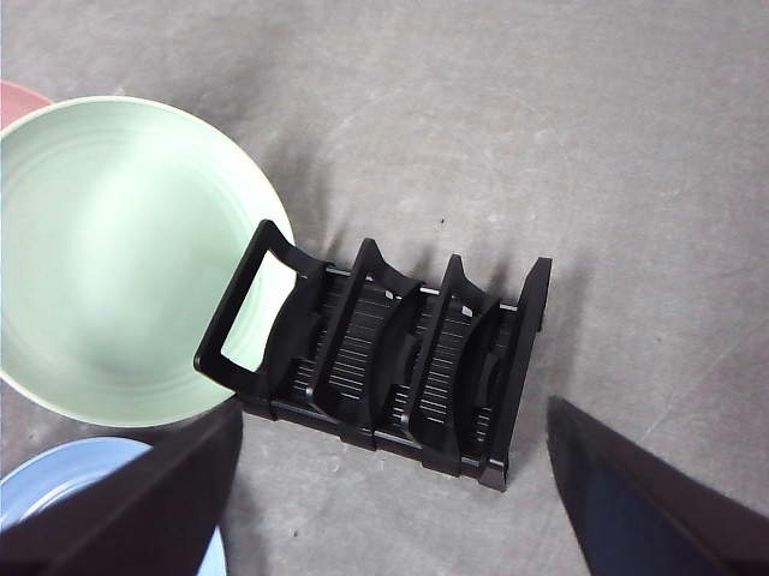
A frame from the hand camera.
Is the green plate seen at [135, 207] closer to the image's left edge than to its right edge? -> yes
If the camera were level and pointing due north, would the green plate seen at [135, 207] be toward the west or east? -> west
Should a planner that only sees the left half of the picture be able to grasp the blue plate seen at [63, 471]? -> yes
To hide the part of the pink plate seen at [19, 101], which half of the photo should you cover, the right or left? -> left
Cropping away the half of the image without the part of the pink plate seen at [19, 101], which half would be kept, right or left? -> left
